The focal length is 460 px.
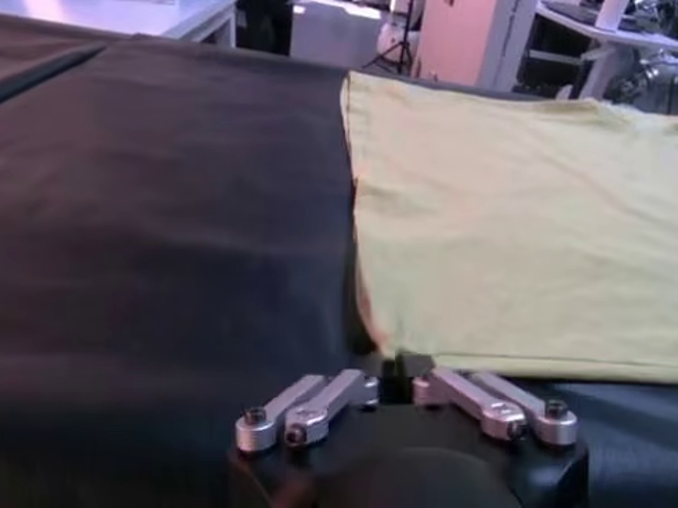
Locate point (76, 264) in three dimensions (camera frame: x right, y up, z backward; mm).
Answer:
(-147, -6, -266)

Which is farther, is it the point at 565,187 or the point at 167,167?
the point at 565,187

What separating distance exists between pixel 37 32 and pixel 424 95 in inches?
18.87

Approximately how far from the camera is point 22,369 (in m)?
0.205

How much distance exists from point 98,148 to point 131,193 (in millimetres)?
77

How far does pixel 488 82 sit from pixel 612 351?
45.44 inches

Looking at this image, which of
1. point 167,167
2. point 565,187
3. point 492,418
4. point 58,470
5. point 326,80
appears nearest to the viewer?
point 492,418

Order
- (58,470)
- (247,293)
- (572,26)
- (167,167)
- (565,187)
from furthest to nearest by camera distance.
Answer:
(572,26), (565,187), (167,167), (247,293), (58,470)

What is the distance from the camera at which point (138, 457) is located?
18.5 cm

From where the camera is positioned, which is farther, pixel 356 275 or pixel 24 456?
pixel 356 275

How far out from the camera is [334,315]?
0.257 meters

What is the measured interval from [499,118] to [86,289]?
48.3 centimetres

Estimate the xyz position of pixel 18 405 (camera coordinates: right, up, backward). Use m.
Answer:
(-0.130, -0.061, -0.193)

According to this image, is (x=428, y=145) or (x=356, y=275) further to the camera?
(x=428, y=145)

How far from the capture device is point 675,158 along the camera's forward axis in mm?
523

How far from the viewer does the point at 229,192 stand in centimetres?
34.7

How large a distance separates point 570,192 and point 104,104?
450 millimetres

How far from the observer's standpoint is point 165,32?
0.683m

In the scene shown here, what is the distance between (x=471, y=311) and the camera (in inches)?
10.75

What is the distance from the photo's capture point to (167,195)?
333mm

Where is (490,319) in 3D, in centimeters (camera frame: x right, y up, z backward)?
(9.2, -4.0, -26.8)

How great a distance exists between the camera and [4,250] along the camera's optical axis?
268mm
